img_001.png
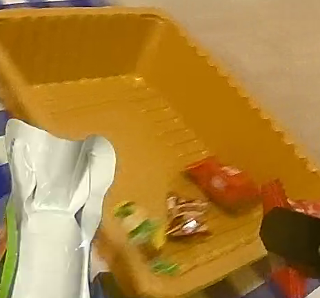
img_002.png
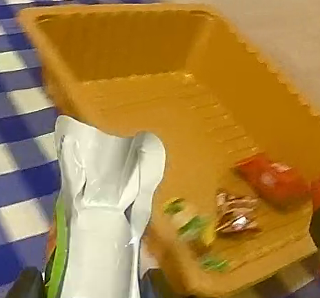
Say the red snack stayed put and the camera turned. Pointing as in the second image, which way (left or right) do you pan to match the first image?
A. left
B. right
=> B
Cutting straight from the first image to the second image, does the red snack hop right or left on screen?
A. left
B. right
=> B
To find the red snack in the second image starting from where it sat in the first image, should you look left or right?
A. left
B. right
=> B
